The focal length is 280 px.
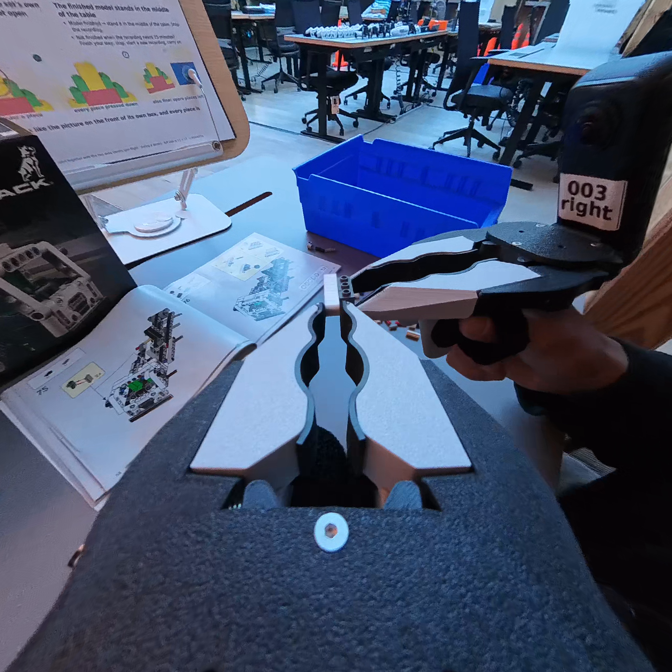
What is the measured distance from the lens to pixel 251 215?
1.754 ft

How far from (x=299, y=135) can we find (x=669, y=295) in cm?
349.6

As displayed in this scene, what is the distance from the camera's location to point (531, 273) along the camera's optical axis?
152 millimetres

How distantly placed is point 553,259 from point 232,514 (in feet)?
0.621

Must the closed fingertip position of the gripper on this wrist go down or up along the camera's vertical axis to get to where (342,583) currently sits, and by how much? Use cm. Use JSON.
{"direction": "down", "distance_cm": 5.3}

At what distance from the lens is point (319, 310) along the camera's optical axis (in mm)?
125

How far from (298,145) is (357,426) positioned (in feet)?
11.596

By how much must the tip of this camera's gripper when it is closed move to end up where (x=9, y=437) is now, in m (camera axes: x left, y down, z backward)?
(0.303, 0.109, -0.110)

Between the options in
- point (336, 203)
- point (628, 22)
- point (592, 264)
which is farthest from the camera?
point (628, 22)

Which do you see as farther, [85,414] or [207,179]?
[207,179]

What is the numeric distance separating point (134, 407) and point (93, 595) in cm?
28.5

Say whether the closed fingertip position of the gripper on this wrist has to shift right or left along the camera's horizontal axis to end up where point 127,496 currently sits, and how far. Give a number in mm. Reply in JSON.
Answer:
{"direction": "left", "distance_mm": 43}

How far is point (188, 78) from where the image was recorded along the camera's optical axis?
378mm

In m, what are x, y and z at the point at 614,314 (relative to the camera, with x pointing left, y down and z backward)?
(-0.631, -0.050, -0.640)

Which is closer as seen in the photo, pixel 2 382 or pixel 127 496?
pixel 127 496

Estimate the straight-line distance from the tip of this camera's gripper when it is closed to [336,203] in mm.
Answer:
328

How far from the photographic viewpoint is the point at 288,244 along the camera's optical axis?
18.71 inches

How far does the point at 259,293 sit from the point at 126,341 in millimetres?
164

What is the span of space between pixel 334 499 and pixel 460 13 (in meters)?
3.451

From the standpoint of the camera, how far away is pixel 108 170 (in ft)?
1.083

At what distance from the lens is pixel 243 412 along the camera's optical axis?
0.254 feet

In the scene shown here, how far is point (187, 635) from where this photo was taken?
0.039 metres

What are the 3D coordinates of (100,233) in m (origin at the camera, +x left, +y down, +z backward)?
(0.251, -0.109, -0.301)

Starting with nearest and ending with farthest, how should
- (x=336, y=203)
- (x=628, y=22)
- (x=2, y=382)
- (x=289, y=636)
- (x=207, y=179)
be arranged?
1. (x=289, y=636)
2. (x=2, y=382)
3. (x=336, y=203)
4. (x=207, y=179)
5. (x=628, y=22)

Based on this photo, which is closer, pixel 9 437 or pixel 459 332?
pixel 459 332

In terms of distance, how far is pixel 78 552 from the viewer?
0.559ft

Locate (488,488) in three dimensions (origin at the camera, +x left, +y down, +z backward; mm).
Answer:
(-32, 32, -60)
